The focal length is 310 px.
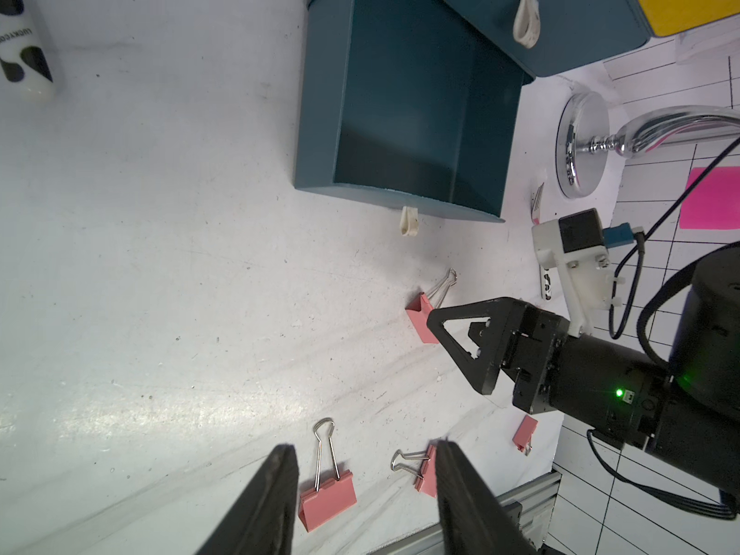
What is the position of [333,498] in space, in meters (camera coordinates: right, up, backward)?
(-0.034, -0.187, -0.279)

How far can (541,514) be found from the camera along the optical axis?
2.194 ft

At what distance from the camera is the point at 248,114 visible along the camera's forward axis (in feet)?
0.662

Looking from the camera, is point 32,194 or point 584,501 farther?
point 584,501

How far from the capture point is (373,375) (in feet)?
1.016

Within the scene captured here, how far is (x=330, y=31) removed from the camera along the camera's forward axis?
188 mm

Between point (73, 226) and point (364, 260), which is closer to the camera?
point (73, 226)

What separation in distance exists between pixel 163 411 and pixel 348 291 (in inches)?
6.17

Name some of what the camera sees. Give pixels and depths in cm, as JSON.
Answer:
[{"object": "bottom drawer", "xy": [416, 120], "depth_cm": 28.9}, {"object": "cow-patterned bottle", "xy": [23, 48], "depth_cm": 12.9}]

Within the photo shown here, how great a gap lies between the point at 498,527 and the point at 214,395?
0.205 m

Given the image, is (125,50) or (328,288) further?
(328,288)

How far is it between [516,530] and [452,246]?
311 millimetres

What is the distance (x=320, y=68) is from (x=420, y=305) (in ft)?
0.707

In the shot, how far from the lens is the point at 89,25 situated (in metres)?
0.149

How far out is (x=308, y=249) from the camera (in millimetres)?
244

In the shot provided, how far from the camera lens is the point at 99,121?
0.513ft

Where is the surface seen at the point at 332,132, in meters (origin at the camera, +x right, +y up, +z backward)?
(-0.022, 0.079, -0.180)

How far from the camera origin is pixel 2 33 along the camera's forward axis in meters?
0.126
